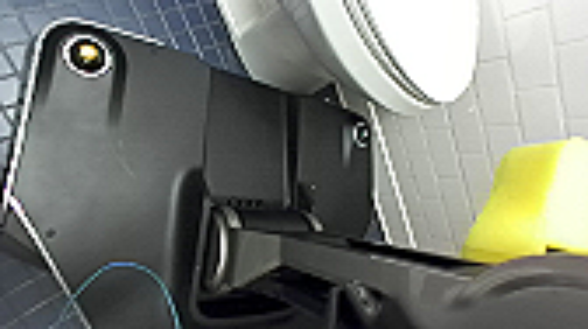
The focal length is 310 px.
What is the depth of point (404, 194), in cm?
109.1
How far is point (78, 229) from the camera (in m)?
0.391
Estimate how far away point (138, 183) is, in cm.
43.7
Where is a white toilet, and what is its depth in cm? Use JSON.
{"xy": [393, 47], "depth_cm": 49.5}
